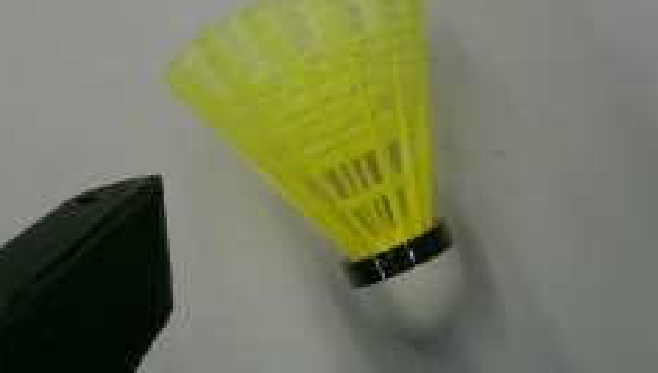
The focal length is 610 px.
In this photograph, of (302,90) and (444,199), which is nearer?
(302,90)

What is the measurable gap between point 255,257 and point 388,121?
5.6 centimetres

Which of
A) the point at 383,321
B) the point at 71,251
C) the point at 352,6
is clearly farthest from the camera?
the point at 383,321

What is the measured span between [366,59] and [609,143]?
0.079 metres

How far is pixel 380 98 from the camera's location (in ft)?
0.417

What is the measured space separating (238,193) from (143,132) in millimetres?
33

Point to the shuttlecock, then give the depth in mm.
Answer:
(352,143), 129 mm

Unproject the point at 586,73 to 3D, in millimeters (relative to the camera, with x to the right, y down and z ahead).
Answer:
(74, -32, 164)

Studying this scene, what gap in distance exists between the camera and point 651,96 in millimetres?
160

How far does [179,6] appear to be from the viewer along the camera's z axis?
18.4 cm

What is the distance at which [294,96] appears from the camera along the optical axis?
124 millimetres

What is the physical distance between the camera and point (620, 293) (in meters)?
0.149

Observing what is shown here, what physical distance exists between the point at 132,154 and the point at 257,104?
2.44 inches

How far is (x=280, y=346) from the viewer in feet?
0.509

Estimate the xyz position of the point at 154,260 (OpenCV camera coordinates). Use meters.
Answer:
(-0.023, 0.010, 0.087)

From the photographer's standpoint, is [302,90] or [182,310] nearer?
[302,90]

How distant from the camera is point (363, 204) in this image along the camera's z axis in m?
0.135

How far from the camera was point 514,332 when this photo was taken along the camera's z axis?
0.149 metres
